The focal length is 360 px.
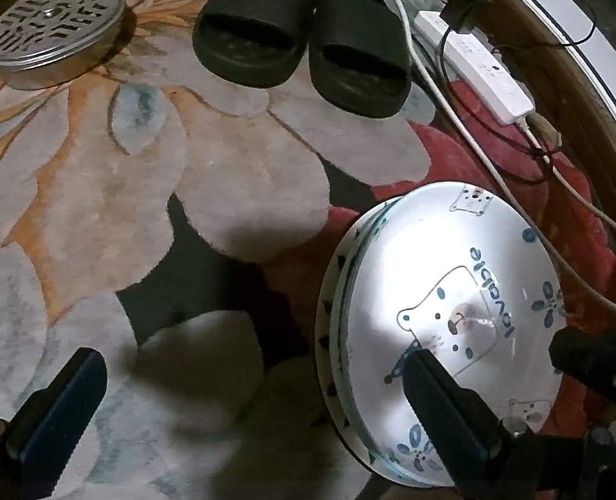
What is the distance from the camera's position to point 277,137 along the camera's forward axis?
26.1 cm

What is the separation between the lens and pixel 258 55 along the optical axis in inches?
10.86

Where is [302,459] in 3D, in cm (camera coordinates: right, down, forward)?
(0.1, 12.7, 19.1)

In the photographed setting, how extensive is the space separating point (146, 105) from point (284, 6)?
145 mm

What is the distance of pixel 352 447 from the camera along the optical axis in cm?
17.0

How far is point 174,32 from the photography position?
0.272 m

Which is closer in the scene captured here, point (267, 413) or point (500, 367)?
point (267, 413)

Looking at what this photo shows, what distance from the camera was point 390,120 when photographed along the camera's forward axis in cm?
30.6

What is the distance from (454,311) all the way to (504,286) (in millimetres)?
54

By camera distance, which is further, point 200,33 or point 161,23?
point 161,23

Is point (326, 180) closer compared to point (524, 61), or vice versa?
point (326, 180)

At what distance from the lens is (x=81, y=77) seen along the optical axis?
228 mm

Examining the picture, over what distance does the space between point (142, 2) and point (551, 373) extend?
0.494 metres

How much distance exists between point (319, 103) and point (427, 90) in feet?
0.472

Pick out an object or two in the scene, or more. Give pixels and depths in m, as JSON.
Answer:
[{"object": "round perforated metal tin", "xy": [57, 30], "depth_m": 0.196}]

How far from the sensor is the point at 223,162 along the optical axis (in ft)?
0.787

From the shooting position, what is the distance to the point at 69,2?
0.691 ft

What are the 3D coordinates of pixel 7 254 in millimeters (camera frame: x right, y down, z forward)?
(-193, 3, 170)
